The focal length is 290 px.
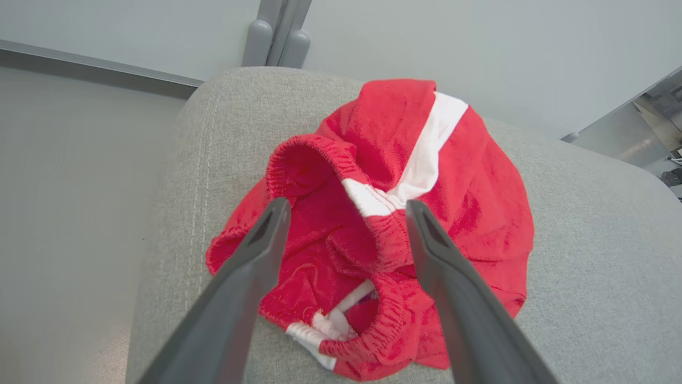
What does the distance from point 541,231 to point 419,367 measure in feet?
0.68

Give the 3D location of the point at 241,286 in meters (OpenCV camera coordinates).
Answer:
(-0.026, 0.024, 0.073)

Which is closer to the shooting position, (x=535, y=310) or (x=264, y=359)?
(x=264, y=359)

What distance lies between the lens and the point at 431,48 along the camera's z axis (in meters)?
0.60

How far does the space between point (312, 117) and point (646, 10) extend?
77.9 cm

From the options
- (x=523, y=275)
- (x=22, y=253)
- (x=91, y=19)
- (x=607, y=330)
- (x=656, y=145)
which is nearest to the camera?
(x=523, y=275)

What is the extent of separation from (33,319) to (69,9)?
18.34 inches

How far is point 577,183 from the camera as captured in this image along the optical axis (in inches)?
15.49

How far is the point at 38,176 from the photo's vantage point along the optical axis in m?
0.45

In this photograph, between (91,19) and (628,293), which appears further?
(91,19)

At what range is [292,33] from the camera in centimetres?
53.1

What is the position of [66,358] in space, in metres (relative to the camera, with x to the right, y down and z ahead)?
(-0.368, 0.223, 0.355)

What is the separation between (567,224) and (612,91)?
718 mm

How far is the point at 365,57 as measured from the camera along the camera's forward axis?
0.59 meters

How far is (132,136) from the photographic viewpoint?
555 mm

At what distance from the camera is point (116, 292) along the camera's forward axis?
0.42 metres

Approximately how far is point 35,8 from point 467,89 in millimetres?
825

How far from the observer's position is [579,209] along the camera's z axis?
35.3 centimetres

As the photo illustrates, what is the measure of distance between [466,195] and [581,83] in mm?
801

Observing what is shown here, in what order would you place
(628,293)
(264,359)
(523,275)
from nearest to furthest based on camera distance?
(264,359), (523,275), (628,293)

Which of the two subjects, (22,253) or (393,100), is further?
(22,253)

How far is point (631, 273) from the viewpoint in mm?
326

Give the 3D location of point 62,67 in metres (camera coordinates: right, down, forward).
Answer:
(-0.556, -0.250, 0.559)
